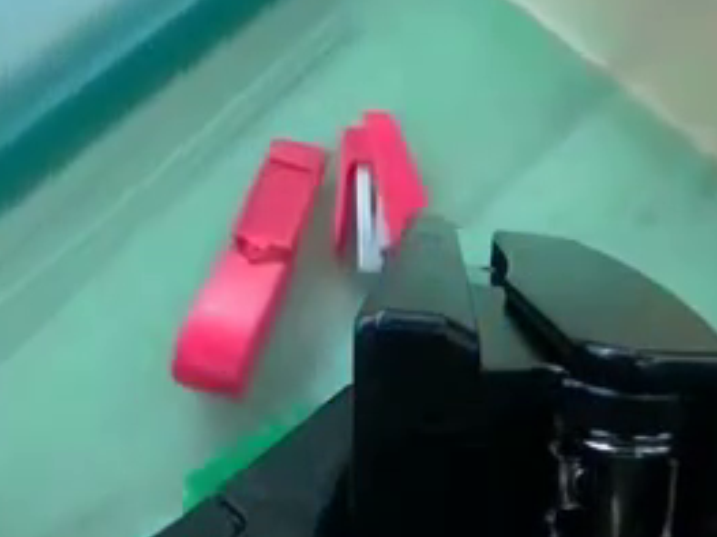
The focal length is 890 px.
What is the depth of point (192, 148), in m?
0.247
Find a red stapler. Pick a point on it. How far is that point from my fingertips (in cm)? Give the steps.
Where the fingertips would meet: pixel (532, 446), depth: about 11.0 cm
Red stapler: pixel (222, 333), depth: about 21.1 cm
Forward = object depth - fingertip depth = 21.1 - 11.0 = 10.1 cm
Right of the fingertips: about -6.5 cm
Down from the fingertips: about -0.9 cm
Total distance = sqrt(forward^2 + right^2 + down^2) = sqrt(10.1^2 + (-6.5)^2 + (-0.9)^2) = 12.0 cm
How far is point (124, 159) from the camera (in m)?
0.243
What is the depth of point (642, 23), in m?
0.253
